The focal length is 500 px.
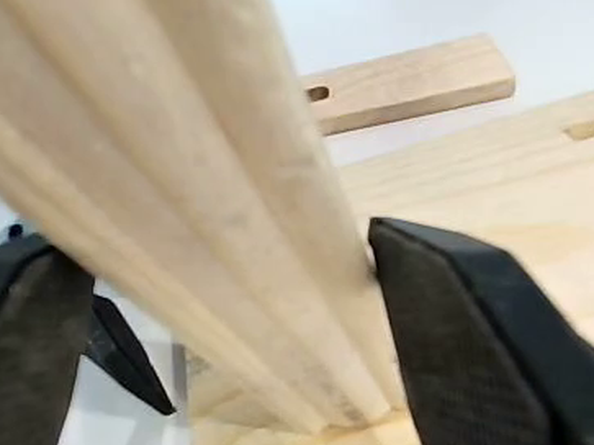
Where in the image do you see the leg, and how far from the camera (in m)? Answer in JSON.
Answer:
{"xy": [95, 46], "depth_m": 0.056}

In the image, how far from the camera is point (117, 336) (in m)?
0.169

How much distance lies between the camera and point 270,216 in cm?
8.3

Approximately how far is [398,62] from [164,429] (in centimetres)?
23.4

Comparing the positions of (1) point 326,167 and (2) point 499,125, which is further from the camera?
(2) point 499,125

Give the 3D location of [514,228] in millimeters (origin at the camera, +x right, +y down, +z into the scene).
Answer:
(73, 2, 185)

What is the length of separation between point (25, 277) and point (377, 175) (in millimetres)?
172

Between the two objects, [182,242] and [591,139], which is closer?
[182,242]

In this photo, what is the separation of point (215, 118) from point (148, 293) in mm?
33

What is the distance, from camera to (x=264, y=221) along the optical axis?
0.270 feet

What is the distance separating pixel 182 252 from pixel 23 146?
0.029 meters

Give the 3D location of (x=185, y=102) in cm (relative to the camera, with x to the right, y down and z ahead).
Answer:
(-1.5, -1.6, 6.4)

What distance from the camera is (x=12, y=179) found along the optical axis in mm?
59

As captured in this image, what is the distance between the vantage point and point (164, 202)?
0.230ft

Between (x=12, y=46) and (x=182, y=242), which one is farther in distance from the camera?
(x=182, y=242)

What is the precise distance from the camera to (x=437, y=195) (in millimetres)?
204

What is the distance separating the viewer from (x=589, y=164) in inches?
8.00

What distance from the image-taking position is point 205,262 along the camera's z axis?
0.081 metres
